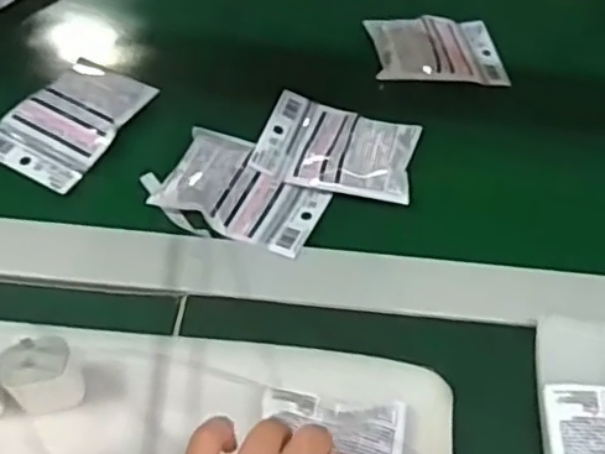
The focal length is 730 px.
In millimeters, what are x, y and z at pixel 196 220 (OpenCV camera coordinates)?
(-87, -5, 603)

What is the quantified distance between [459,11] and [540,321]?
17.22 inches

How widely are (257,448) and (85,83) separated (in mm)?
391

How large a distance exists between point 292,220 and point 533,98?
0.367 meters

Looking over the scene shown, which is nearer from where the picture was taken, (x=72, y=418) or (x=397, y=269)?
(x=72, y=418)

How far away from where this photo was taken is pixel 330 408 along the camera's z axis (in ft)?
1.562

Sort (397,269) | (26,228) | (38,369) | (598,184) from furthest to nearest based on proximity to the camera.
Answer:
(598,184), (26,228), (397,269), (38,369)

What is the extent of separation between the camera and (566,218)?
79.0 centimetres

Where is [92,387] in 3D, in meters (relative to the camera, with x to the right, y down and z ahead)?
(-0.140, 0.107, 0.504)

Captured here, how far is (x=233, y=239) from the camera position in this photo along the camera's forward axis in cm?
58.2

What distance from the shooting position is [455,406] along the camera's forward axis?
1.675 feet

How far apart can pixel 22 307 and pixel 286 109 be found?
277 millimetres

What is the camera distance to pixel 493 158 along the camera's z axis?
2.715 ft

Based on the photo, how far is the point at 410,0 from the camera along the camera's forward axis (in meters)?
0.837

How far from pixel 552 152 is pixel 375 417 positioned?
452 millimetres

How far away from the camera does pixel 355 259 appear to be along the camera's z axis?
0.583 meters

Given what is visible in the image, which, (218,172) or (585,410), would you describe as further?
(218,172)

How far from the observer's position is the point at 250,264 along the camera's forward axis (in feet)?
1.867

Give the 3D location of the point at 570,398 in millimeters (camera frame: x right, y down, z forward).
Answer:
(184, 118, 493)

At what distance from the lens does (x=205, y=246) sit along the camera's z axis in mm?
577

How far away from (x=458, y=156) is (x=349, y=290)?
332 millimetres

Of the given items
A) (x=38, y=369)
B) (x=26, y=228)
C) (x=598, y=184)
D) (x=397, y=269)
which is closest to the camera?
(x=38, y=369)

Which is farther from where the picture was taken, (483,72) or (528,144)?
(528,144)
